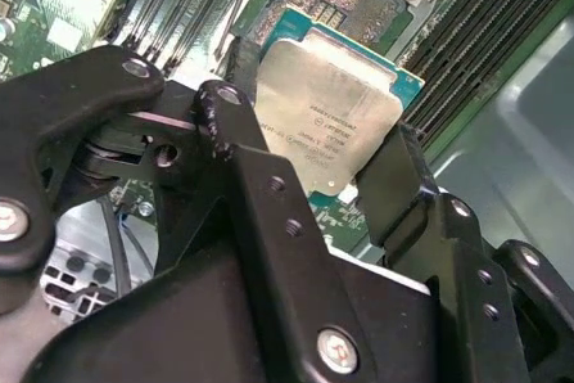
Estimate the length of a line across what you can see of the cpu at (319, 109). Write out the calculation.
True size ≈ 4.1 cm
Endpoints: (256, 73), (380, 144)
Apparent size = √((380 − 256)² + (144 − 73)²) = 143 px
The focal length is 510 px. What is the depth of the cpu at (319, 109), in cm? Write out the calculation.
Distance = focal length × true size ÷ apparent size = 510 × 4.1 ÷ 143 = 14.6 cm
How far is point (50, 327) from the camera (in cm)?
6.3
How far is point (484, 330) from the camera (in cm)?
8.0
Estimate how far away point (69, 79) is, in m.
0.092
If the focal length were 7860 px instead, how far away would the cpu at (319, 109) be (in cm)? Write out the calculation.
Distance = focal length × true size ÷ apparent size = 7860 × 4.1 ÷ 143 = 225.4 cm
